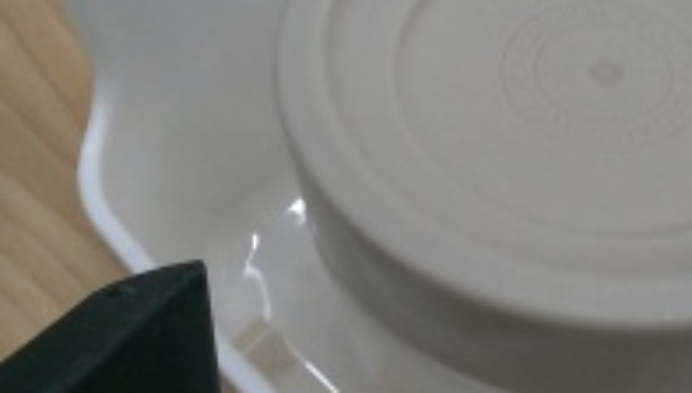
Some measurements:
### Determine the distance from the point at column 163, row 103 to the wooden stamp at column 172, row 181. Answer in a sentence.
I don't see any wooden stamp in this image.

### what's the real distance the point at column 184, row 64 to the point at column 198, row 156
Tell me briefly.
Just about 2.2 centimetres.

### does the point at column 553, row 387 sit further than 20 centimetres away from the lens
no

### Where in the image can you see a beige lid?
column 612, row 92

